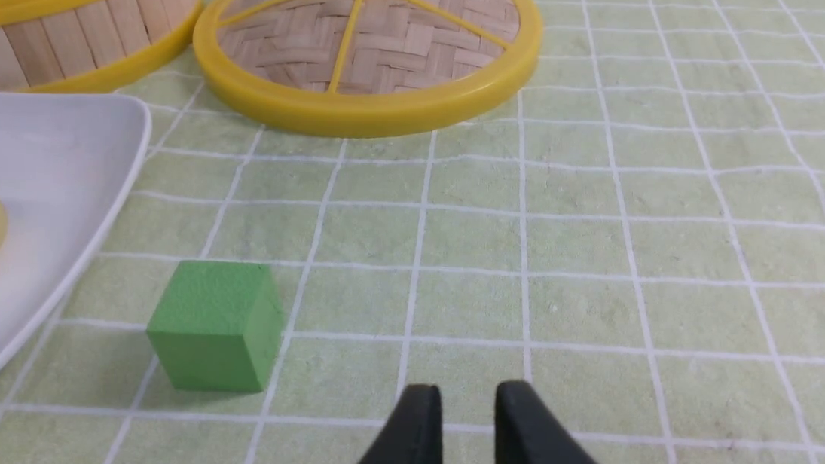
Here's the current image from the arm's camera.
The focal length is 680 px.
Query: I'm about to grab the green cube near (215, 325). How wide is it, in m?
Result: Best guess: 0.052 m.
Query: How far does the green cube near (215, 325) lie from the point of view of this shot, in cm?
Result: I'd say 23.8 cm.
